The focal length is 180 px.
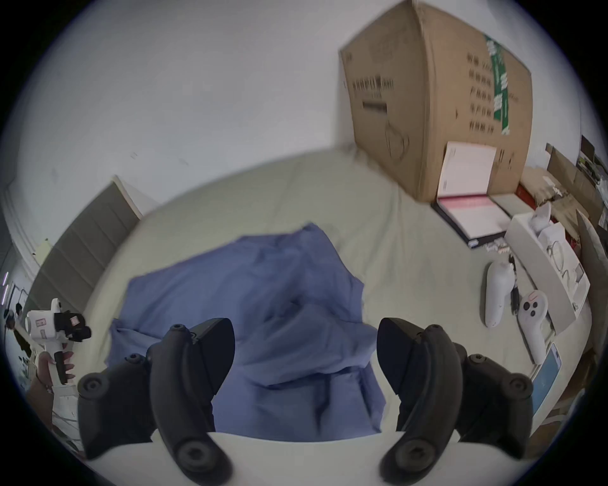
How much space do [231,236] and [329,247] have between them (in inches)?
10.52

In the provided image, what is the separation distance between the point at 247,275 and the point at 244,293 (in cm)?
3.6

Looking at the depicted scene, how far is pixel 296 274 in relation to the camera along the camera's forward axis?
291mm

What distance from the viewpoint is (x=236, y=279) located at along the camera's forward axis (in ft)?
1.03

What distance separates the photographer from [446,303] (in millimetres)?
211

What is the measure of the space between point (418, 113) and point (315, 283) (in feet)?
1.36

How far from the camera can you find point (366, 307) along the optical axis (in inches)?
9.65

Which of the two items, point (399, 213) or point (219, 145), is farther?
point (219, 145)

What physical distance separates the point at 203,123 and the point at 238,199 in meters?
0.53

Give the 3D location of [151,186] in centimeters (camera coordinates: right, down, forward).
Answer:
(-98.0, -36.7, 84.5)

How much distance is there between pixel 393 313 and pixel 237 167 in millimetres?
949

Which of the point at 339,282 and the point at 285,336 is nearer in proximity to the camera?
the point at 285,336

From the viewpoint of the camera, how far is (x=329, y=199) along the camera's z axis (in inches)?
18.13

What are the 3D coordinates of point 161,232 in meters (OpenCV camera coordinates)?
(-0.594, -0.044, 0.598)

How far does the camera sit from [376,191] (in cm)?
44.8

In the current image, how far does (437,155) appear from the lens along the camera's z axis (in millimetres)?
296

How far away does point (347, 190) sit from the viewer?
1.565ft

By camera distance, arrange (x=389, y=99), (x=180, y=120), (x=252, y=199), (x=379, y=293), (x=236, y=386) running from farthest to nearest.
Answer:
(x=180, y=120), (x=252, y=199), (x=389, y=99), (x=379, y=293), (x=236, y=386)

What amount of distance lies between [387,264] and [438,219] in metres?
0.19

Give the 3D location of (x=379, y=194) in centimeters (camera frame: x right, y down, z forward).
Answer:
(20.0, -12.9, 43.7)

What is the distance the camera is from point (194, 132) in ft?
2.29

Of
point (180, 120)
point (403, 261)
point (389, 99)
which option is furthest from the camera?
point (180, 120)

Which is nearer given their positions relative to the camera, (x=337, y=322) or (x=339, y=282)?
(x=337, y=322)
